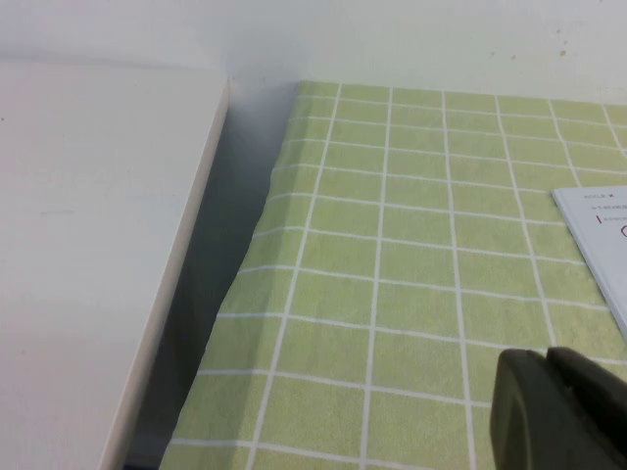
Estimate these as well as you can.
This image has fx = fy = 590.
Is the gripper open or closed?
Can't tell from this view
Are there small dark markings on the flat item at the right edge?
Yes, there are
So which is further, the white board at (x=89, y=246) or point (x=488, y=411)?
white board at (x=89, y=246)
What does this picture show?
A green surface with a grid of pale lines lies between a large white panel on the left and a pale, flat item on the right, with a dark object at the bottom right.
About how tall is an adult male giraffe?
An adult male giraffe is usually about 5 to 5.5 metres tall.
